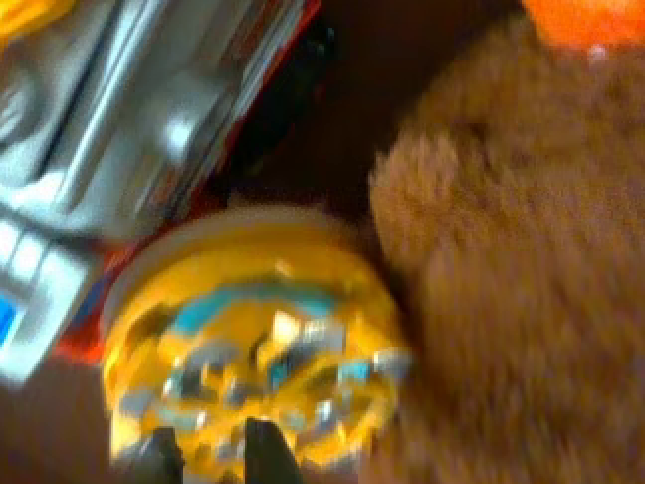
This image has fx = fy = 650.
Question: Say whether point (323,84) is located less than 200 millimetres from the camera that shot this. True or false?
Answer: true

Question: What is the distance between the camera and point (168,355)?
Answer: about 94 millimetres

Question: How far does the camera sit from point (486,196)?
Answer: about 88 millimetres

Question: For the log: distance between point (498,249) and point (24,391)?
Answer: about 144 millimetres

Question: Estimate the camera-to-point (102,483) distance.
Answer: about 183 millimetres

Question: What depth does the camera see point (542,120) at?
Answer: about 88 millimetres

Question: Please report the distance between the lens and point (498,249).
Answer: about 86 millimetres

